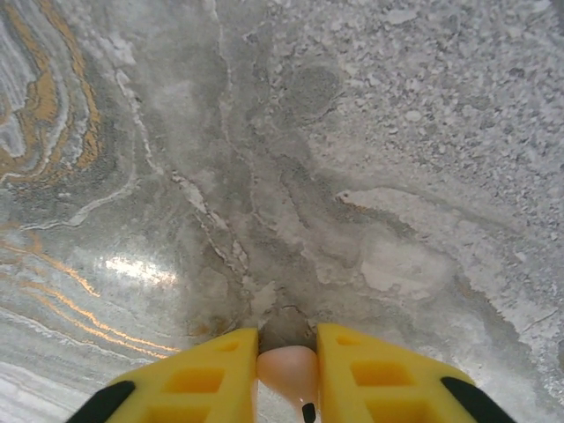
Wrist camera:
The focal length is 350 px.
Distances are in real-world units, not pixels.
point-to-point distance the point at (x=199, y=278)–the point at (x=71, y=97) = 4.9 cm
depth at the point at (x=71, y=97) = 7.2 cm
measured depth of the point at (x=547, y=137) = 8.0 cm
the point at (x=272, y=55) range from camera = 7.1 cm
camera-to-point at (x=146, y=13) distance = 6.8 cm
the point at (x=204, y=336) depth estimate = 9.2 cm
